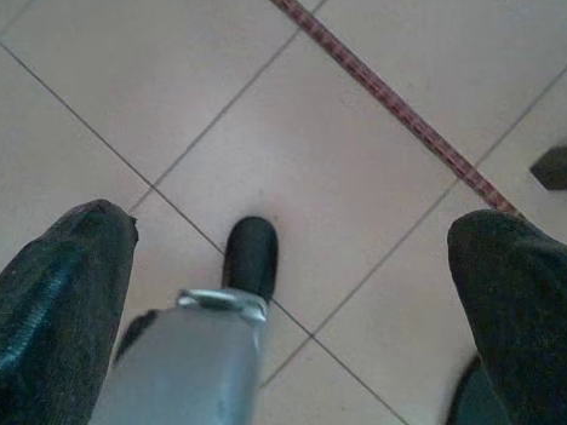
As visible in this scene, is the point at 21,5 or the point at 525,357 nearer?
the point at 525,357

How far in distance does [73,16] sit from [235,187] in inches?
12.96

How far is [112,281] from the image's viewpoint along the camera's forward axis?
0.085 m

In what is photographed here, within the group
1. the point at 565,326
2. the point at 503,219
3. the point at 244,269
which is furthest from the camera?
the point at 244,269

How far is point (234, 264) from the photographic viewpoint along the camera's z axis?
0.645 metres

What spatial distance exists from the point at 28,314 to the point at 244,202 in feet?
2.022

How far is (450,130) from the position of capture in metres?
0.678

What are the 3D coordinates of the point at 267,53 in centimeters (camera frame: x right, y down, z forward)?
(-2.4, -22.1, 66.8)

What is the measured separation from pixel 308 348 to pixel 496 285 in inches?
24.65

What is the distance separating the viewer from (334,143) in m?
0.672

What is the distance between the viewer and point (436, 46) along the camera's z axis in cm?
67.0

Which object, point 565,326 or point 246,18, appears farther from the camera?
point 246,18

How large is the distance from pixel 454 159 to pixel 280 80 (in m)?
0.266

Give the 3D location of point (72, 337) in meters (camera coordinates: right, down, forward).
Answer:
(-0.030, 0.018, 0.068)

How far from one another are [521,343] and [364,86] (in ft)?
2.073

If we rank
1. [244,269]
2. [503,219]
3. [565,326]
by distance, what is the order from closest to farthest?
[565,326] < [503,219] < [244,269]

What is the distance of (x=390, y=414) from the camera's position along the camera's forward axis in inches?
27.35

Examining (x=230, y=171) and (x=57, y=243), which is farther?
(x=230, y=171)

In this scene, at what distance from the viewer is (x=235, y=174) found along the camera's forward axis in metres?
0.674

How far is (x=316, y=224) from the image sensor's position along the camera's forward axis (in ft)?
2.225

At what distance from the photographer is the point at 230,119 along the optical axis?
67.0 centimetres

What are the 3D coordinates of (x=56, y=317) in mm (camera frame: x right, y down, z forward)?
(-31, 14, 64)

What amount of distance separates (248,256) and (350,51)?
31.2 centimetres
